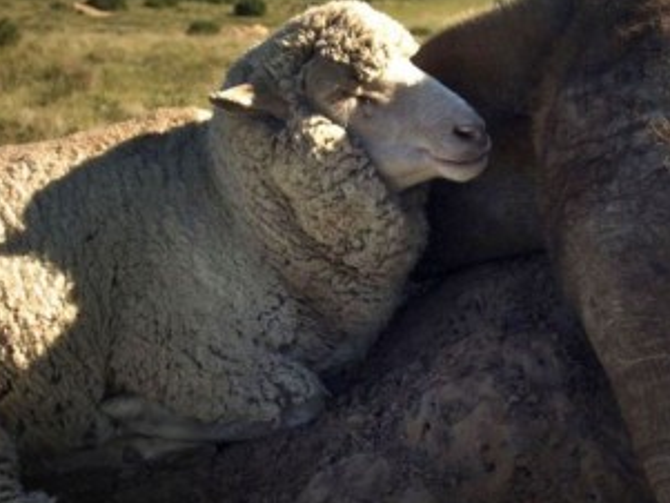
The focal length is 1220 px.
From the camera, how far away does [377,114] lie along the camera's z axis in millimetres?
3761

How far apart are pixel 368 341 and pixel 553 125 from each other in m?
1.22

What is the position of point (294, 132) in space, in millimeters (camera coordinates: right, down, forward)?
(-118, -364, 3818)

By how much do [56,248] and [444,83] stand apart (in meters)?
1.34

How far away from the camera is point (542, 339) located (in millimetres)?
3569

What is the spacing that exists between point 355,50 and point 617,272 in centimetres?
132

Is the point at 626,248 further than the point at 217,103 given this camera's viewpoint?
No

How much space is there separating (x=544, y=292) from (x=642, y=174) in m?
1.01

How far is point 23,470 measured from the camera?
13.2 feet

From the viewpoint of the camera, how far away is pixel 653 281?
8.93ft

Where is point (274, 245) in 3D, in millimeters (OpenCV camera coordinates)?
(-189, -17, 3997)

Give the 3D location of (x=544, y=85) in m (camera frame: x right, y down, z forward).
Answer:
(0.58, -0.46, 3.38)

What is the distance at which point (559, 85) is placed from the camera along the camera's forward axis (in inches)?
124

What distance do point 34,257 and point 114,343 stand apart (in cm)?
37

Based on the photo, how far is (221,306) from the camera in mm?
4008

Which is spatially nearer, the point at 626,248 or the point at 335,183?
the point at 626,248

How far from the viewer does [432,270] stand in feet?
13.7

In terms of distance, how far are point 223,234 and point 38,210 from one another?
23.5 inches

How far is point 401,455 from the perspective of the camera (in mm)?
3473

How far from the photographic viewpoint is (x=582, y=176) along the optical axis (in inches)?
116
